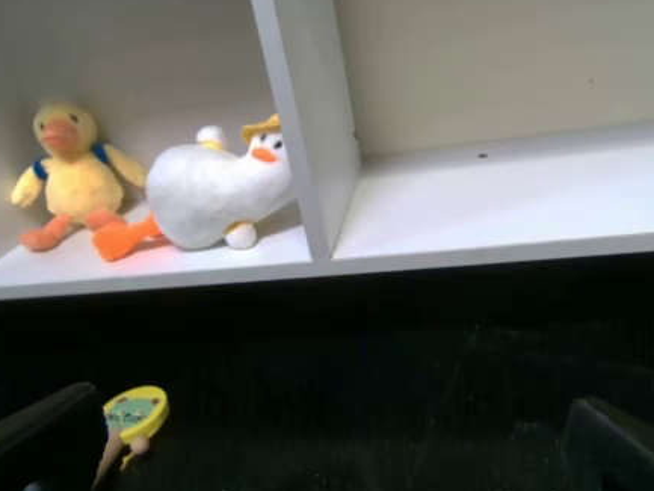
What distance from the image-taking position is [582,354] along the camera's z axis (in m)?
0.323

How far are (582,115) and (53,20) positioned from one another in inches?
19.22

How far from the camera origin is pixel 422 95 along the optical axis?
46.1 centimetres

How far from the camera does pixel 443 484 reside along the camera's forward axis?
0.867 ft

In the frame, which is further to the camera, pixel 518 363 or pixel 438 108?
pixel 438 108

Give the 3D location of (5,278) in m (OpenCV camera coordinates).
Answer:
(-0.255, 0.026, 0.396)

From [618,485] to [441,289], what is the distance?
0.338m

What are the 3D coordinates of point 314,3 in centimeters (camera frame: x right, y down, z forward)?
(-0.9, -17.8, 36.2)

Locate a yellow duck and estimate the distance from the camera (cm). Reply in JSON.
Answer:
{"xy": [71, 172], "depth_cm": 44.4}

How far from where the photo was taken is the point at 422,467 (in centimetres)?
27.5

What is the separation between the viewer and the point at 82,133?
447 millimetres

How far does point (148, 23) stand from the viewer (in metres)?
0.438

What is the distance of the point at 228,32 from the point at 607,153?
335 mm

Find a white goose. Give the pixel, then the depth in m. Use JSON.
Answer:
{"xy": [213, 191], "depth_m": 0.343}

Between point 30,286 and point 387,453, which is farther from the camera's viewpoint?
point 30,286

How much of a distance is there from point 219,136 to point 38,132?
0.182 metres

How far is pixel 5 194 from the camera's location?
44.9cm

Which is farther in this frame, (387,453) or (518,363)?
(518,363)

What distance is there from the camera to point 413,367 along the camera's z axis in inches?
13.57
